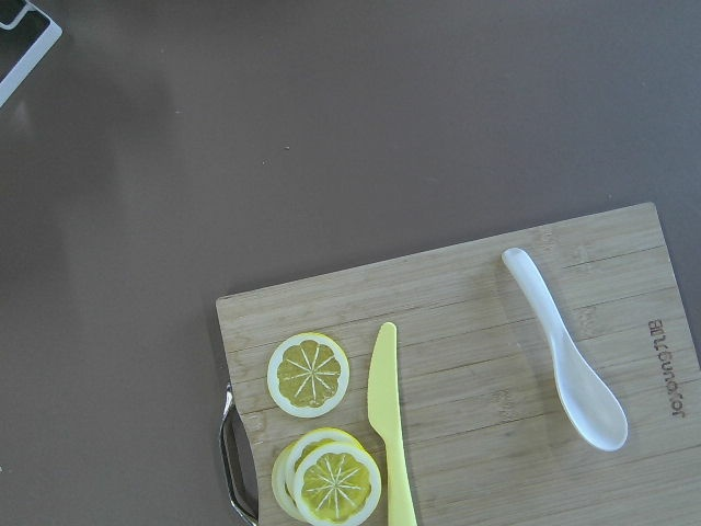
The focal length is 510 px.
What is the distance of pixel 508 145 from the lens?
0.39 meters

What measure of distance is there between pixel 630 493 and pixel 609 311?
12.6cm

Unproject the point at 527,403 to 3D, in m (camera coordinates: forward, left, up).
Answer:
(0.359, -0.124, -0.097)

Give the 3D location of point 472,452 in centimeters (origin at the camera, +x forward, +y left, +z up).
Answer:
(35.6, -8.5, -13.0)

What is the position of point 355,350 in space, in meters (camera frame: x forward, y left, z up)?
(0.363, -0.003, -0.060)

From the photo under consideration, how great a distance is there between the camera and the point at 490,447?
35.6 centimetres

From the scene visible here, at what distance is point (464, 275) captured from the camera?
1.209ft

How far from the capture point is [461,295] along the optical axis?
0.37 meters

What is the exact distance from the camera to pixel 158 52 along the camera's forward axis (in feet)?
1.33

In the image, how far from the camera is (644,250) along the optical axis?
369 millimetres

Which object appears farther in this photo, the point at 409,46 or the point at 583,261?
the point at 409,46

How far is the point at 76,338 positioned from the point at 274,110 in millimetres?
229

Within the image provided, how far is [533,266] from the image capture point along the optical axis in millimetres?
357

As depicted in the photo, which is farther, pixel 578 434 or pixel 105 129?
pixel 105 129

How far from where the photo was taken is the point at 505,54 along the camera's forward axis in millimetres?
402

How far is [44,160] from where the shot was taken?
0.40 meters

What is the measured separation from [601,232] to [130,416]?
36.9 centimetres

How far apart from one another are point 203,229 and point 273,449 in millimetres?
170

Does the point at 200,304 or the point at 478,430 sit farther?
the point at 200,304

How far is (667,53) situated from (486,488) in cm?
36.2

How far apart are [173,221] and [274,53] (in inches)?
6.11
